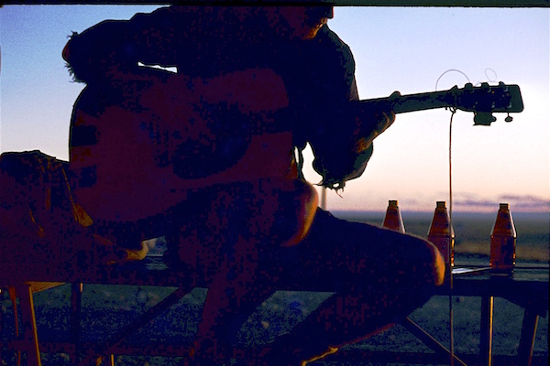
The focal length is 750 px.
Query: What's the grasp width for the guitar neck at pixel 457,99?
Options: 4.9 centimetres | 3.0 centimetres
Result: 4.9 centimetres
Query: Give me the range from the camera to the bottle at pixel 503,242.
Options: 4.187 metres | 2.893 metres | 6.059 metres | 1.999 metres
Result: 1.999 metres
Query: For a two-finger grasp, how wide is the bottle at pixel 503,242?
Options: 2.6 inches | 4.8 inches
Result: 2.6 inches
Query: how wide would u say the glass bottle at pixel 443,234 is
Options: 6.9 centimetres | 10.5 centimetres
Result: 6.9 centimetres
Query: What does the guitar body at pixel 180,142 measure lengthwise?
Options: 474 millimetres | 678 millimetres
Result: 474 millimetres
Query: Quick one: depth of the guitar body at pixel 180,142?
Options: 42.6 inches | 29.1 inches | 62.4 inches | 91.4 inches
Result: 62.4 inches
